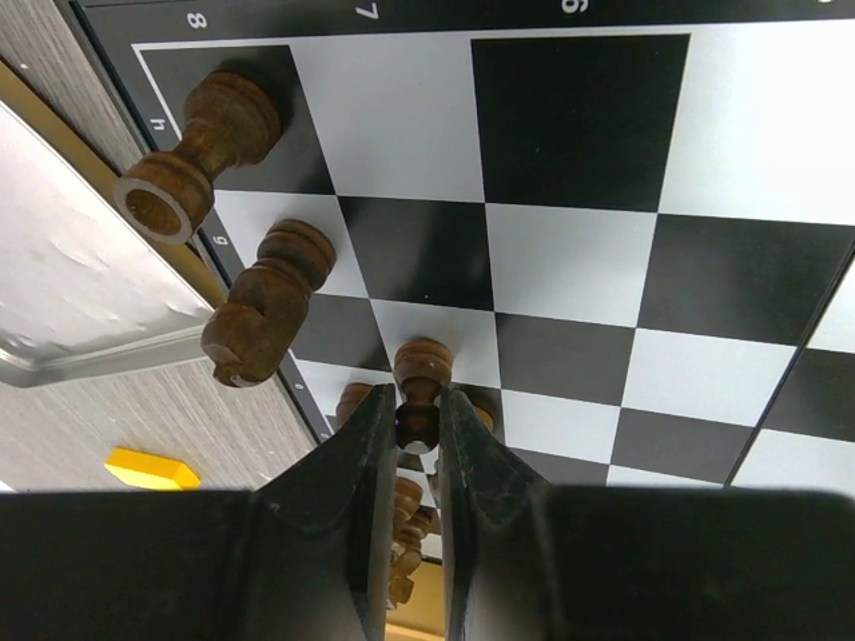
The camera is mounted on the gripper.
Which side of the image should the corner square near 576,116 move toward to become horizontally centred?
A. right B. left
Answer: B. left
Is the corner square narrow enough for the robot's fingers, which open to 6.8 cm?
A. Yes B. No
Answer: A. Yes
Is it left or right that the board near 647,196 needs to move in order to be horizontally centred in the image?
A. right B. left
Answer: B. left
